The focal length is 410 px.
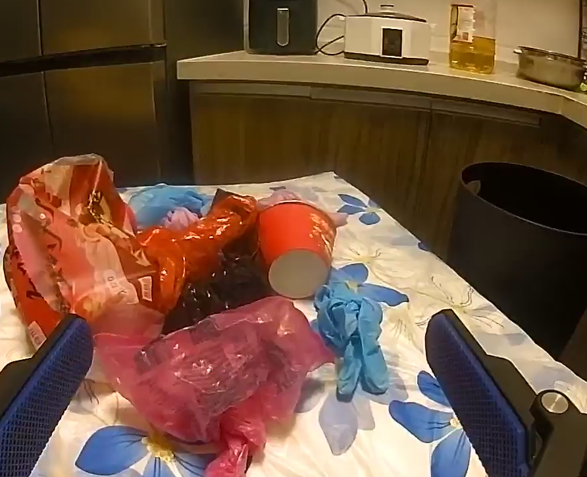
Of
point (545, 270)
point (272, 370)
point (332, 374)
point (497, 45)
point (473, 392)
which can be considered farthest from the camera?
point (497, 45)

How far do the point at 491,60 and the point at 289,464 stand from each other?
1285 mm

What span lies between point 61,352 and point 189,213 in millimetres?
351

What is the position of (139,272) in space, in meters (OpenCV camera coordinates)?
(-0.102, 0.023, 0.257)

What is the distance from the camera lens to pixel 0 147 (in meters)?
1.044

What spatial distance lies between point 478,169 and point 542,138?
53.7cm

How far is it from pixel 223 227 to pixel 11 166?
3.697 feet

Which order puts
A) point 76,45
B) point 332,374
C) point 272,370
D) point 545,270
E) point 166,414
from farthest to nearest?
point 76,45 > point 545,270 > point 332,374 > point 272,370 > point 166,414

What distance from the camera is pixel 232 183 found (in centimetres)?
109.3

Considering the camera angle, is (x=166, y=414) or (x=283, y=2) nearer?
(x=166, y=414)

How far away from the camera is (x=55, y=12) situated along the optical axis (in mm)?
803

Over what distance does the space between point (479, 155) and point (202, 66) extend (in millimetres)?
733

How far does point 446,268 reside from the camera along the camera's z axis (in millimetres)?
440

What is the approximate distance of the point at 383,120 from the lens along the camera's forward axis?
94.0cm

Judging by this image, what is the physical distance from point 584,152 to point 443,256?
481 millimetres

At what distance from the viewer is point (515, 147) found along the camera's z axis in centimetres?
89.9

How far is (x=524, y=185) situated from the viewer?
1.735ft

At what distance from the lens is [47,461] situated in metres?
0.187

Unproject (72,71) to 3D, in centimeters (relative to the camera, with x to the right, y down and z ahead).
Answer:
(-57.2, -43.0, 87.9)

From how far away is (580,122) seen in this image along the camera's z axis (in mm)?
701

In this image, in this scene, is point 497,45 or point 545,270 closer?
point 545,270

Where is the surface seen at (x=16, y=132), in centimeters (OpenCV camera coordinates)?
(-84.3, -31.3, 100.4)
